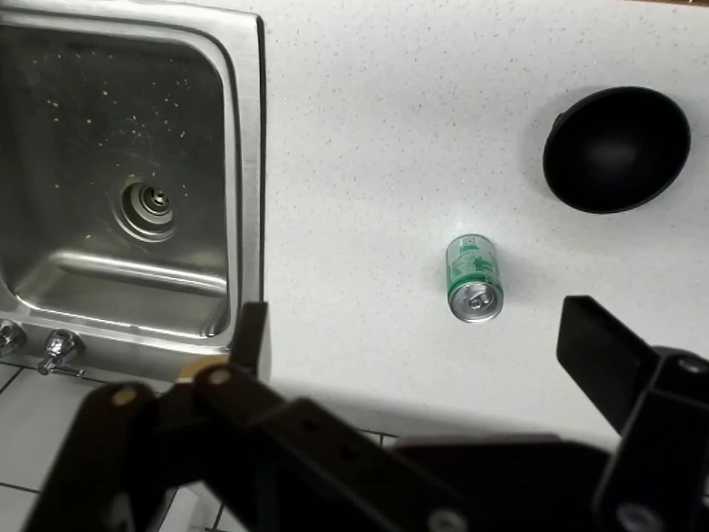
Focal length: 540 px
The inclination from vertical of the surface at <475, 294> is 85°.
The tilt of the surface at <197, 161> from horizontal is 5°.
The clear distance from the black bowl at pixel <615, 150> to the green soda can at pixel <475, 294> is 3.5 in.
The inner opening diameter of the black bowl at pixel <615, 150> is 4.5 in.
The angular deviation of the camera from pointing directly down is 33°.
